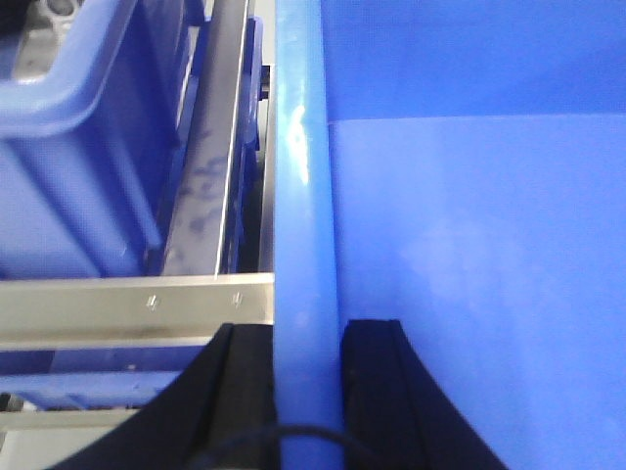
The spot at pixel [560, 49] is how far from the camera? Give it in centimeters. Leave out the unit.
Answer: 28.9
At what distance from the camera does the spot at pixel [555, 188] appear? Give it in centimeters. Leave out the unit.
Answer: 31.1
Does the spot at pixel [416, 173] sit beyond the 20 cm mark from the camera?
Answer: yes
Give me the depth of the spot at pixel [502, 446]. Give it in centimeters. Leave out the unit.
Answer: 25.3
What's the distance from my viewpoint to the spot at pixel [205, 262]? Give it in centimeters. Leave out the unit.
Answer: 33.4
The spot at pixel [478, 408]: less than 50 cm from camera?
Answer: yes
